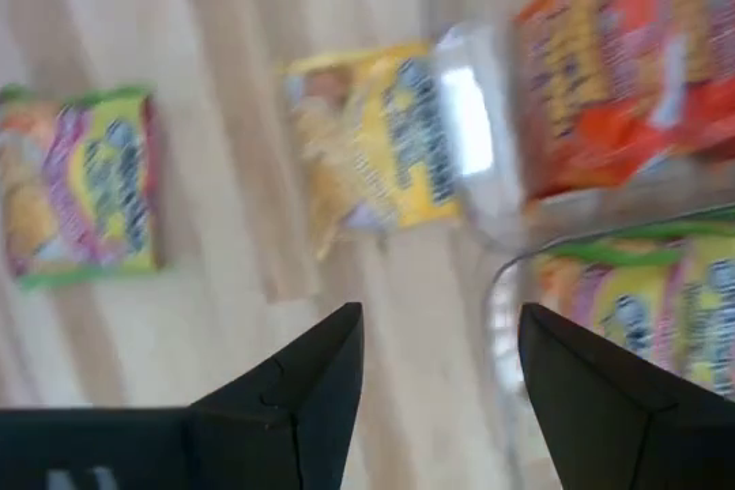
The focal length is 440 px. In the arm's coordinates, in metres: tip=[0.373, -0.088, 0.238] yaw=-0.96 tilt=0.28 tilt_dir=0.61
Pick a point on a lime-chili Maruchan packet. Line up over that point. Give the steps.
Lime-chili Maruchan packet: pixel (75, 158)
Going straight down, the gripper lands at: (417, 245)
Error right in the picture ≈ -0.240 m
Error up in the picture ≈ 0.064 m
Picture right, in the arm's axes = (cos(yaw), sin(yaw)) = (cos(-0.96), sin(-0.96)) = (0.574, -0.819)
Picture up, in the arm's axes = (-sin(yaw), cos(yaw)) = (0.819, 0.574)
Move = error right × picture right + error up × picture up = -0.240 × (0.574, -0.819) + 0.064 × (0.819, 0.574) = (-0.085, 0.233) m
Goal = tip + move = (0.373, -0.088) + (-0.085, 0.233) = (0.288, 0.145) m
Distance to move = √((-0.085)² + 0.233²) = 0.248 m
Lined up before the move (within 0.02 m)? 0.248 ≥ 0.02, so no
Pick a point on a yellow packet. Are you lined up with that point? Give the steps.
Yellow packet: pixel (362, 94)
Going straight down, the gripper lands at: (417, 245)
Error right in the picture ≈ -0.039 m
Error up in the picture ≈ 0.107 m
Picture right, in the arm's axes = (cos(yaw), sin(yaw)) = (cos(-0.96), sin(-0.96)) = (0.574, -0.819)
Picture up, in the arm's axes = (-sin(yaw), cos(yaw)) = (0.819, 0.574)
Move = error right × picture right + error up × picture up = -0.039 × (0.574, -0.819) + 0.107 × (0.819, 0.574) = (0.065, 0.093) m
Goal = tip + move = (0.373, -0.088) + (0.065, 0.093) = (0.438, 0.005) m
Distance to move = √(0.065² + 0.093²) = 0.113 m
Lined up (within 0.02 m)? 0.113 ≥ 0.02, so no
